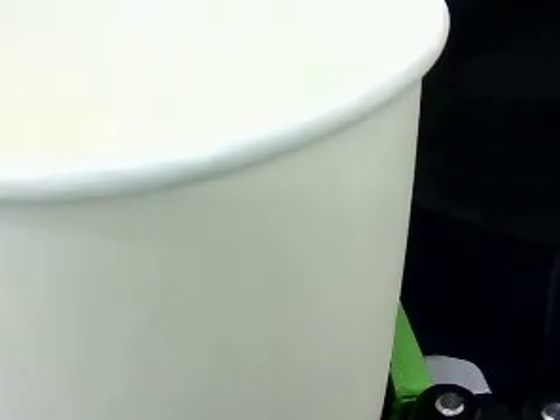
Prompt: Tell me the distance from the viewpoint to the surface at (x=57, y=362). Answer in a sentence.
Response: The depth of the surface at (x=57, y=362) is 0.07 metres.

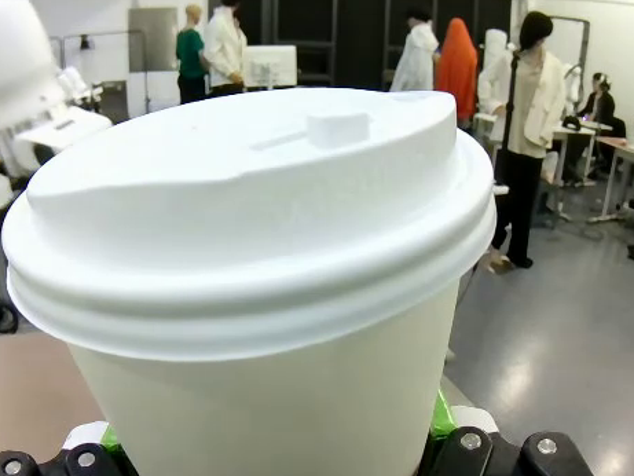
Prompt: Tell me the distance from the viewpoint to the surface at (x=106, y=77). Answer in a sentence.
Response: The depth of the surface at (x=106, y=77) is 5.57 metres.

